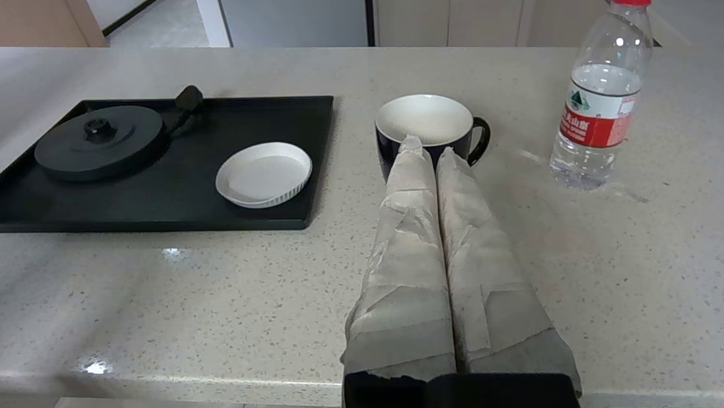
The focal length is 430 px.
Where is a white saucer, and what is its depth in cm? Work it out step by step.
Location: (262, 175)
Endpoints: (215, 183), (311, 167)
Apparent span = sqrt((311 - 215)^2 + (183 - 167)^2) = 97 px
True span ≈ 10.2 cm
Distance from the camera = focal length * true span / apparent span = 430 * 10.2 / 97 = 45.2 cm
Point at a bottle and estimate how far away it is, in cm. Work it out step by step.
Location: (614, 55)
Endpoints: (573, 67), (639, 88)
Apparent span = sqrt((639 - 573)^2 + (88 - 67)^2) = 69 px
True span ≈ 6.1 cm
Distance from the camera = focal length * true span / apparent span = 430 * 6.1 / 69 = 38.0 cm
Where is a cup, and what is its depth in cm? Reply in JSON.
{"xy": [429, 116], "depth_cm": 45.1}
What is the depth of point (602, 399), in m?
0.304
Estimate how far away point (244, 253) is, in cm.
39.9
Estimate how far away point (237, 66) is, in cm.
67.1
